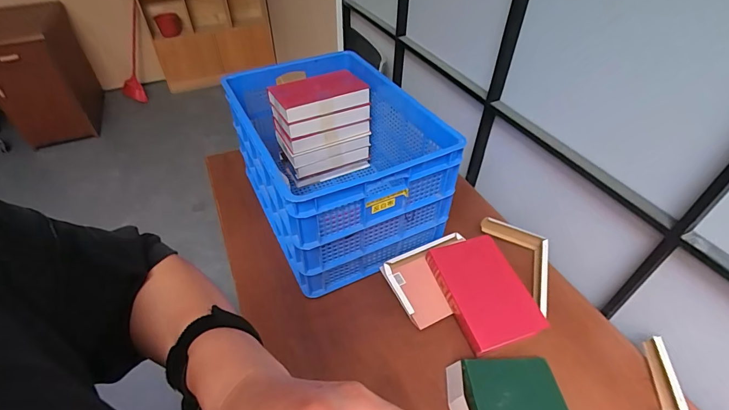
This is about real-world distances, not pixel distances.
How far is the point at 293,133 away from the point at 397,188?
467 millimetres

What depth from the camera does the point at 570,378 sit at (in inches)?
36.43

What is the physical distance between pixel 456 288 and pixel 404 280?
0.446 ft

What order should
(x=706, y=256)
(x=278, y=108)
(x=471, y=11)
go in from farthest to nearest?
(x=471, y=11) > (x=278, y=108) > (x=706, y=256)

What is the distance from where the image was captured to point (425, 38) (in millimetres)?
1696

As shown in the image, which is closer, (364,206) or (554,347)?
(364,206)

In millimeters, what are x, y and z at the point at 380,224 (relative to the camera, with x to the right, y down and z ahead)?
(38, 49, 944)

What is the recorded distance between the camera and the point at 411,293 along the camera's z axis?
3.232 feet

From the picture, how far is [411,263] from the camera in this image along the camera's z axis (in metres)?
1.04

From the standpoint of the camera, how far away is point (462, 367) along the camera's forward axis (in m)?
0.83

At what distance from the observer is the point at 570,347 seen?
0.97 m

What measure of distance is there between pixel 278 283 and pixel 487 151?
822 millimetres

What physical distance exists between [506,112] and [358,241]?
60.4 cm

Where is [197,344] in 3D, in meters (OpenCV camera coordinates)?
(-0.131, 0.109, 0.288)

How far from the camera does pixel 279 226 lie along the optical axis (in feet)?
3.73

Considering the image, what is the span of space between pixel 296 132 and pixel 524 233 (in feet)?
2.48

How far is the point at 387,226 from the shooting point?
96.6 cm

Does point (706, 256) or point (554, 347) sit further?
point (554, 347)

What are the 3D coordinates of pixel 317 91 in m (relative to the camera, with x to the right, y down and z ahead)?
(-0.150, -0.366, 1.190)

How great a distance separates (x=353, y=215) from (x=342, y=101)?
1.582 ft

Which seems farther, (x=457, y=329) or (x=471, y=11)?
(x=471, y=11)

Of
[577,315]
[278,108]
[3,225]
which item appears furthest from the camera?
[278,108]

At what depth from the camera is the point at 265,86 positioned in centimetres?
120.6
